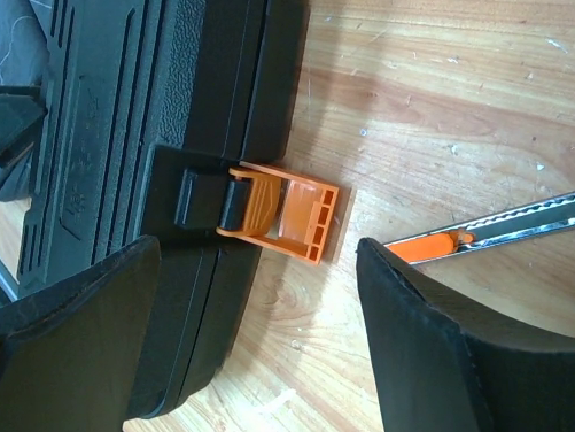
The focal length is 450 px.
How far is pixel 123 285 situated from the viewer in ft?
0.377

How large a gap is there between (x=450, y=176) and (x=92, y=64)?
16.9cm

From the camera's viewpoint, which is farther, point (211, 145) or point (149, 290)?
point (211, 145)

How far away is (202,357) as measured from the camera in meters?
0.225

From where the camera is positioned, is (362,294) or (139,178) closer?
(362,294)

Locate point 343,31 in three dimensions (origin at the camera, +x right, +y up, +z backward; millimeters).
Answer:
(25, 82, -194)

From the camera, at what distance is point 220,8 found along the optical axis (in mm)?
166

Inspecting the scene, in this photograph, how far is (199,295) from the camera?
0.667ft

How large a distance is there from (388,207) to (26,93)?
0.799 ft

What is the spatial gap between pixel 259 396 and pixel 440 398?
0.562 ft

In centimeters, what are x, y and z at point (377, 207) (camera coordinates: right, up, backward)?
(3.7, 0.4, -18.7)

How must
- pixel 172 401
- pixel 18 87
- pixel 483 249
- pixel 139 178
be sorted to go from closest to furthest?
pixel 483 249
pixel 139 178
pixel 172 401
pixel 18 87

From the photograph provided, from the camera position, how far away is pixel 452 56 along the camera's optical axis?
6.46 inches

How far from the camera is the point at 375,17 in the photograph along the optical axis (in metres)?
0.184

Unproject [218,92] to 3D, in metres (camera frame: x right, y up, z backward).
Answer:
(-0.027, 0.049, -0.174)

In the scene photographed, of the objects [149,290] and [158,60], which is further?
[158,60]

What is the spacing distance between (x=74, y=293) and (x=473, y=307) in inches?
3.26

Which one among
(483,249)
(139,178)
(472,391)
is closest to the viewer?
(472,391)

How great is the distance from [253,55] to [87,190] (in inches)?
4.07

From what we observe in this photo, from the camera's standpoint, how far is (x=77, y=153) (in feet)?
0.719

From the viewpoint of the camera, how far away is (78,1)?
21.3cm

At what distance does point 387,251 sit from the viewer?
133 millimetres

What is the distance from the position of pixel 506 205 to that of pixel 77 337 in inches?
5.41
